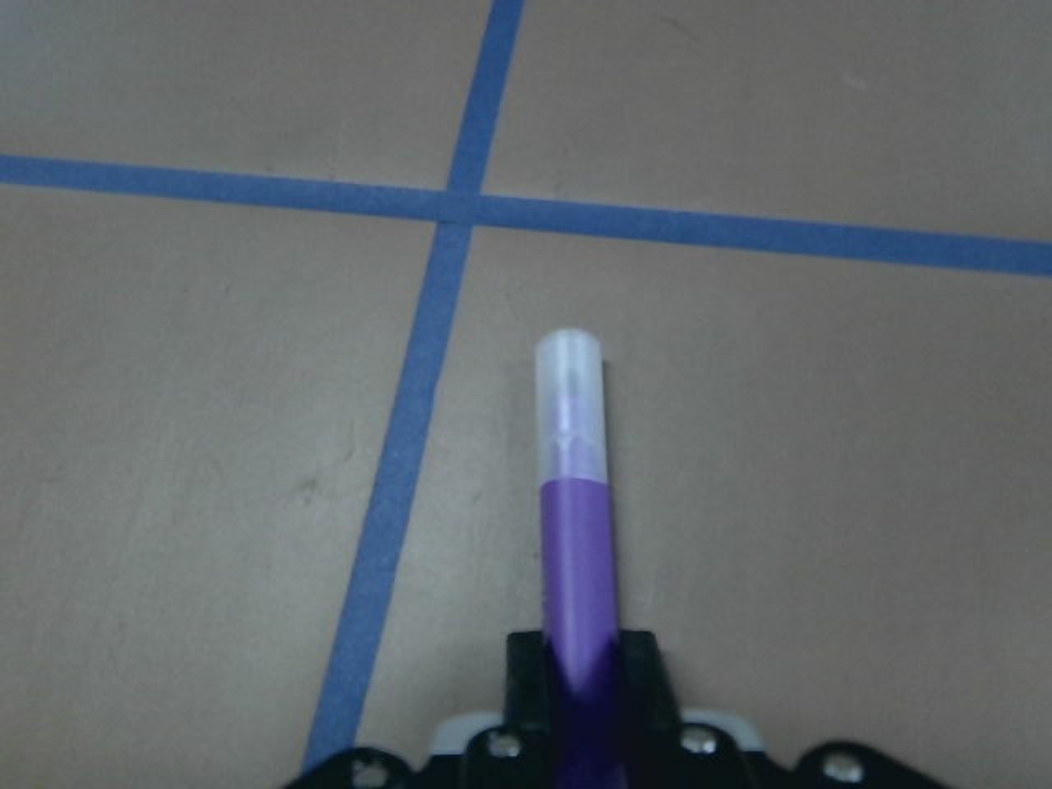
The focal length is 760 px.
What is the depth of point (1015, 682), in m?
0.15
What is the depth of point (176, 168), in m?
0.22
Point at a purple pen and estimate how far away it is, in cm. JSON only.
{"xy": [571, 426], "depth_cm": 17.1}
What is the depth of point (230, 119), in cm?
22.8
